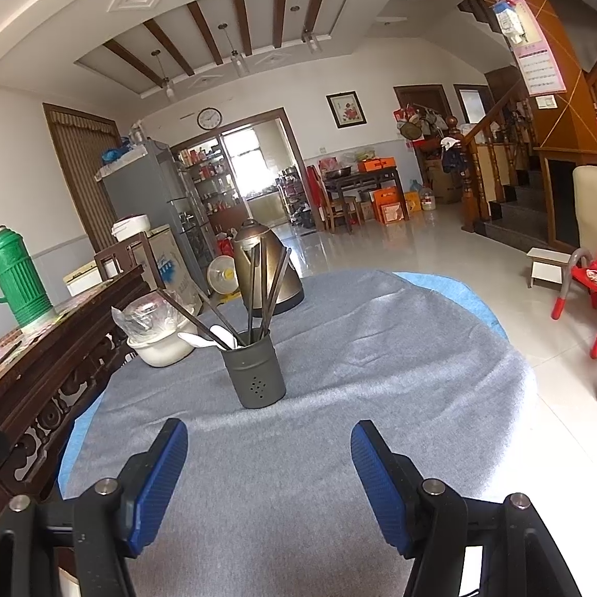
| the dark grey utensil holder width across | 0.073 m |
| the dark grey utensil holder z-depth | 0.448 m |
| the dark grey utensil holder located at <253, 368> ↔ the thin steel utensil located at <274, 294> distance | 0.115 m |
| lens-to-thin steel utensil located at <274, 294> distance | 0.470 m |
